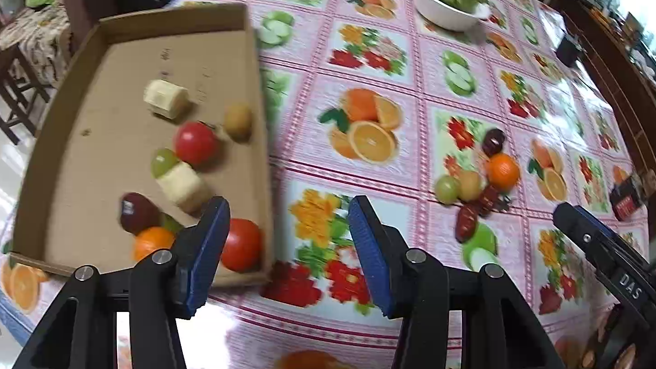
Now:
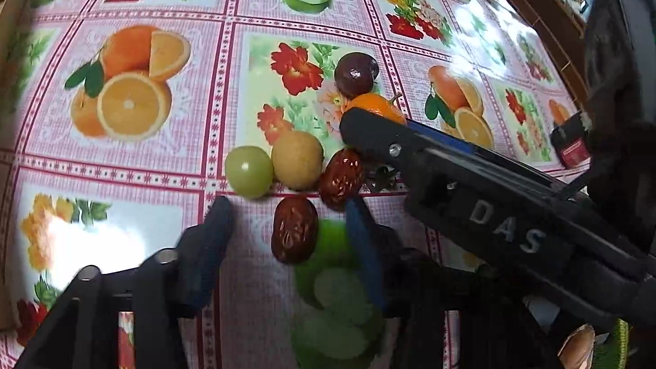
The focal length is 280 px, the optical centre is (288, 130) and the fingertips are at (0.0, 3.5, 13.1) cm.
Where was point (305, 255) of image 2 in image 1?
[468, 239]
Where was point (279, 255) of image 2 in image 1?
[458, 237]
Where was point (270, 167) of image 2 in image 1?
[458, 190]
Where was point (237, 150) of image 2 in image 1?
[443, 179]
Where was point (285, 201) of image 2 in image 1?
[462, 209]
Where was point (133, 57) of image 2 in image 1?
[366, 111]
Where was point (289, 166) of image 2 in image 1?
[468, 189]
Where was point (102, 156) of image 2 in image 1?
[358, 171]
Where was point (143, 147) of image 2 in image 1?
[385, 169]
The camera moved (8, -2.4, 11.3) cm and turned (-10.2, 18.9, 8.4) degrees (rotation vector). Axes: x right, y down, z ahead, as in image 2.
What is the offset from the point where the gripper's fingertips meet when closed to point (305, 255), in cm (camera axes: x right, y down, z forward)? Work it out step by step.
Same point in image 1: (468, 239)
Lens distortion: too large to triangulate
Estimated depth: about 11.3 cm
Right of the camera: about 0.7 cm
Down from the camera: about 5.5 cm
From the fingertips = (right, down, depth) - fingertips = (0.7, 5.5, 11.3) - (0.0, 3.5, 13.1) = (0.7, 2.0, -1.8) cm
Would closing now pinch that exact spot? maybe
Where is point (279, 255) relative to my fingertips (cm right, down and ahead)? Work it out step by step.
Same point in image 1: (458, 237)
Lens distortion: too large to triangulate
Estimated depth: about 11.2 cm
Right of the camera: about -0.4 cm
Down from the camera: about 5.4 cm
From the fingertips = (right, down, depth) - fingertips = (-0.4, 5.4, 11.2) - (0.0, 3.5, 13.1) = (-0.4, 1.9, -1.9) cm
Would closing now pinch that exact spot? maybe
